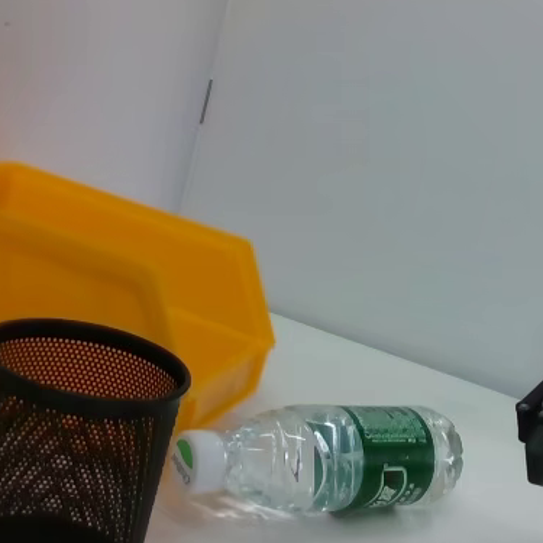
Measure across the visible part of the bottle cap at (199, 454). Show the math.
Real size ≈ 3.1 cm
Endpoints: (199, 430), (199, 493)
Size in pixels = 493 - 430 = 63 px
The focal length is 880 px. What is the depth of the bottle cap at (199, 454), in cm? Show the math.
Distance = focal length · real size / size in pixels = 880 · 3.1 / 63 = 43.3 cm
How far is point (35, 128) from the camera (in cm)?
62.5
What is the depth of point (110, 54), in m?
0.685
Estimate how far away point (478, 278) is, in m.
0.834
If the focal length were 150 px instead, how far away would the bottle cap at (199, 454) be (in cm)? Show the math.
Distance = focal length · real size / size in pixels = 150 · 3.1 / 63 = 7.4 cm
